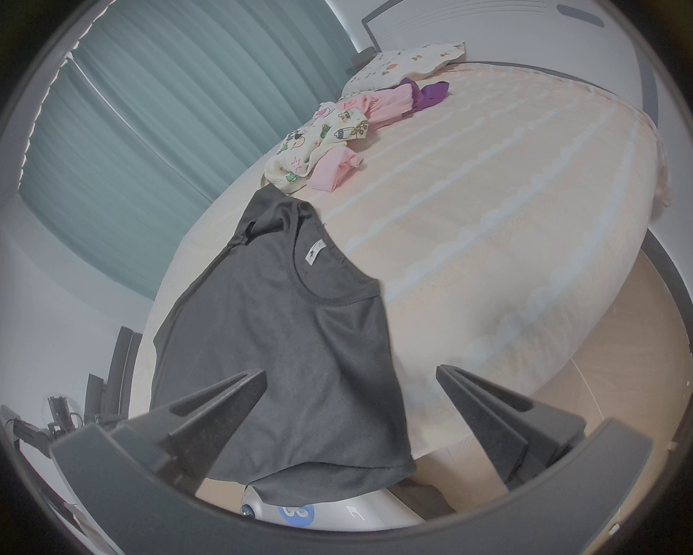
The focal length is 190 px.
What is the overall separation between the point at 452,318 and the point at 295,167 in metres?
0.339

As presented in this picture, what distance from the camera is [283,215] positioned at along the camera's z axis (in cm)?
26.7

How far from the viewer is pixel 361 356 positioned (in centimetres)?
13.5

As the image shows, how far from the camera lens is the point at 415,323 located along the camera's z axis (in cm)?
13.2

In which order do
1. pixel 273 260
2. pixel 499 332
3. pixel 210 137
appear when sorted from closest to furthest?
pixel 499 332, pixel 273 260, pixel 210 137

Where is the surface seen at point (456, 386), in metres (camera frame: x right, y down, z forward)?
(0.050, 0.049, 0.069)

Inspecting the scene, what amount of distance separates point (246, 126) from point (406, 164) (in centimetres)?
154.6

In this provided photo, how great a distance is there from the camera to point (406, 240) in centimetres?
17.2

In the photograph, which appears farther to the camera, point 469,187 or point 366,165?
point 366,165

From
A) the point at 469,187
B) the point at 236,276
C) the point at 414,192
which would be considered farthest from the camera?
the point at 236,276

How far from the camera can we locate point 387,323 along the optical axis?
14.3cm

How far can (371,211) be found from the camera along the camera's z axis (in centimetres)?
21.9

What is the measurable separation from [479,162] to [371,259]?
18.1 centimetres

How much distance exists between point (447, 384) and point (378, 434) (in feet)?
0.206

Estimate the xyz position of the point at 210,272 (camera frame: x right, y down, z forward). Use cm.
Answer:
(-31.4, -1.1, 37.6)

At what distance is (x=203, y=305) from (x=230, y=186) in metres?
1.086

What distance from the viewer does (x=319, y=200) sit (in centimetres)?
29.2

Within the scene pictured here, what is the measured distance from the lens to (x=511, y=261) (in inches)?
4.47

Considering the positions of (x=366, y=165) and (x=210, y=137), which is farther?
(x=210, y=137)

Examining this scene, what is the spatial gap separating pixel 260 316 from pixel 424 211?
8.72 inches

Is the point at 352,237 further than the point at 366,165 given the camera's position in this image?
No

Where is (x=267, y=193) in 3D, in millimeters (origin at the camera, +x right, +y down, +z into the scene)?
(-147, -157, 319)

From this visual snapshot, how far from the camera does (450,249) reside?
0.145m
